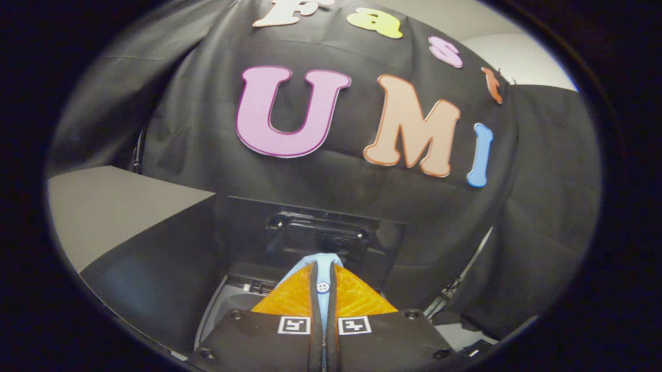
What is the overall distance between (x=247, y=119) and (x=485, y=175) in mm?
879

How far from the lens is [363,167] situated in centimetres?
50.8

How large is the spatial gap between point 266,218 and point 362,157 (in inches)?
12.10

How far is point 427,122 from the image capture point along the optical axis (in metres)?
0.496

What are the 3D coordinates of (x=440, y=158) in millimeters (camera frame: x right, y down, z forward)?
(351, -103, 529)

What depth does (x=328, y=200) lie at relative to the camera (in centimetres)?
51.8

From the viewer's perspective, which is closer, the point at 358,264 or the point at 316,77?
the point at 358,264

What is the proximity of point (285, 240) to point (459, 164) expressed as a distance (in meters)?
0.607

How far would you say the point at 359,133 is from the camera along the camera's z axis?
48.5 centimetres

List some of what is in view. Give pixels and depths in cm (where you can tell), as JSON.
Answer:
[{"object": "light blue garment", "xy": [322, 260]}, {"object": "grey tabletop", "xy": [117, 205]}, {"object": "dark panel", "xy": [152, 286]}, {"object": "dark washing machine", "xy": [226, 304], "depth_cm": 27.5}]

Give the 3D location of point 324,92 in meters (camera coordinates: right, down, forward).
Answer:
(-0.018, -0.288, 0.450)

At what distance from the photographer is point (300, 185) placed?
50.3 centimetres

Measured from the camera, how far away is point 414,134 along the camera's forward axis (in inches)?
19.65

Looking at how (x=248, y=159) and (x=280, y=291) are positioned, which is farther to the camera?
(x=248, y=159)

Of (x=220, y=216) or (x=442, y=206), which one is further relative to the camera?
(x=442, y=206)

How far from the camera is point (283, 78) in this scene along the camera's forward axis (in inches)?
17.05

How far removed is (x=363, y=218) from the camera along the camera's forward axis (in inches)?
14.20

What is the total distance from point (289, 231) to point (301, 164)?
22.0 centimetres
